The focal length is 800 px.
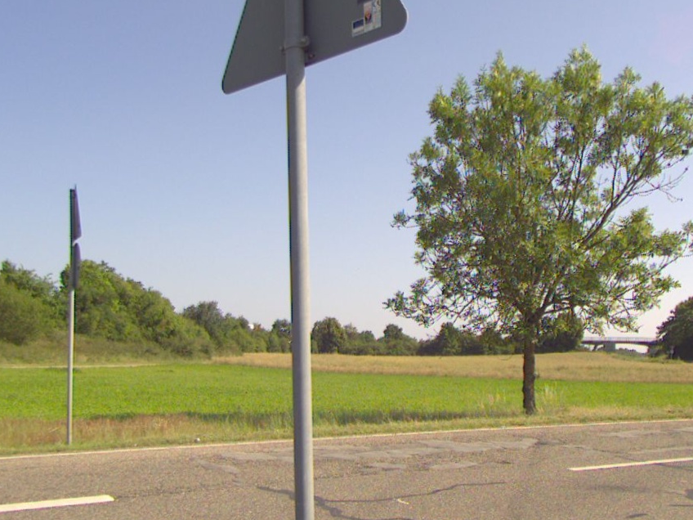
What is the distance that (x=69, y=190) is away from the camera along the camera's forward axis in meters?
10.9

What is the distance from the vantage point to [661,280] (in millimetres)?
17111

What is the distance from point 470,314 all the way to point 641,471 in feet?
28.3

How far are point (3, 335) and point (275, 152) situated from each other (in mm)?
63318

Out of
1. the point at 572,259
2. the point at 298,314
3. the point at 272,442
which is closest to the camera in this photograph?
the point at 298,314

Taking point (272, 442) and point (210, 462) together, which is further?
point (272, 442)

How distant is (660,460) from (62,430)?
7.51 meters

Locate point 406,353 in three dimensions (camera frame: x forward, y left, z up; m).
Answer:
(71.85, -5.41, -8.06)

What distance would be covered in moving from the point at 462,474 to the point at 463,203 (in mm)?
8174

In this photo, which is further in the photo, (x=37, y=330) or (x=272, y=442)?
(x=37, y=330)

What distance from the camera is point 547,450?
31.5 ft

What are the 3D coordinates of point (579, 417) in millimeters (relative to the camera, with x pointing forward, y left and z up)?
(13056, -3818, -2479)

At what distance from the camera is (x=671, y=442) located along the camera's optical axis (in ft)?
33.7

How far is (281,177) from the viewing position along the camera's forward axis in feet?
8.51

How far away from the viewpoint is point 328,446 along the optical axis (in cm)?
950

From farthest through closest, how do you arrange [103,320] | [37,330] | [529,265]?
[103,320] > [37,330] > [529,265]

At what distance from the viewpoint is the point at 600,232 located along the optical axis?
17.1 meters

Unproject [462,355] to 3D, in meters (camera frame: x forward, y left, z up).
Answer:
(77.37, -11.17, -8.90)

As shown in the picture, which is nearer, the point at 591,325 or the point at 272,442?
the point at 272,442

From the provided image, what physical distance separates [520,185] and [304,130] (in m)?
13.0

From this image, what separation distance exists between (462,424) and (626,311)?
6.14m

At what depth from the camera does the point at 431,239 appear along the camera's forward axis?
1536 centimetres

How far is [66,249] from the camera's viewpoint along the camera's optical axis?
1085 centimetres
